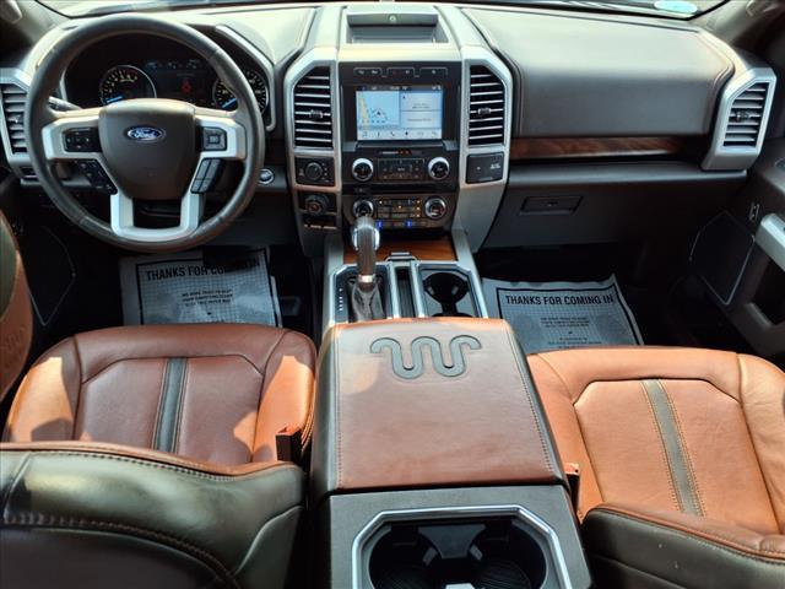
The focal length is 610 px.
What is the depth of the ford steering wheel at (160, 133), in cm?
104.5
